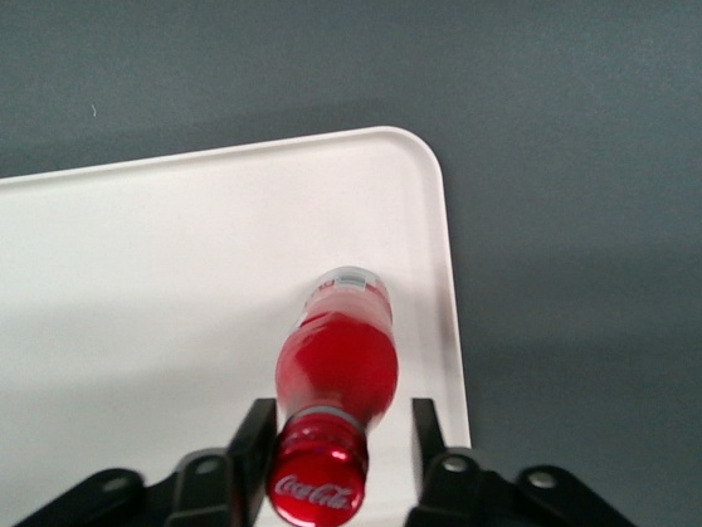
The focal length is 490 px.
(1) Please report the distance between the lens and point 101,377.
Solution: 12.1in
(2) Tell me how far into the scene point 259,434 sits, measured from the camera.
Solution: 5.0in
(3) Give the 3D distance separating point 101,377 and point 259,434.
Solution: 8.8in
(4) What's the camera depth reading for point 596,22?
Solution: 10.7in
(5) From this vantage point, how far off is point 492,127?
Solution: 11.1in
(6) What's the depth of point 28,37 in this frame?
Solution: 10.7in
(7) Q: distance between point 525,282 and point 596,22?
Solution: 6.2in
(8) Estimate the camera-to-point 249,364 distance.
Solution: 11.9in
